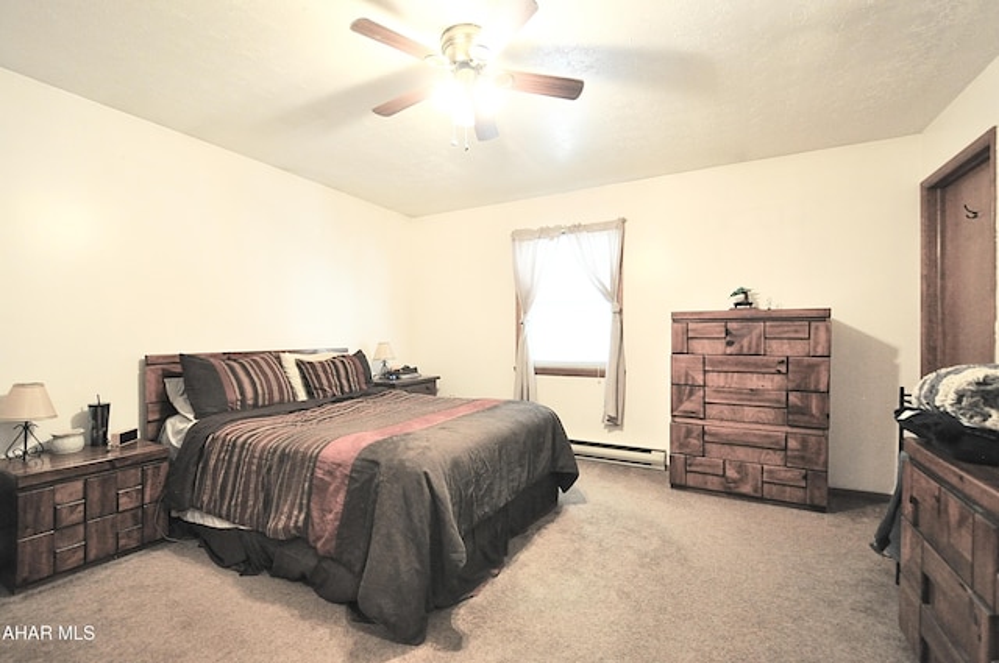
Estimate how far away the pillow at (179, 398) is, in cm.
287.9
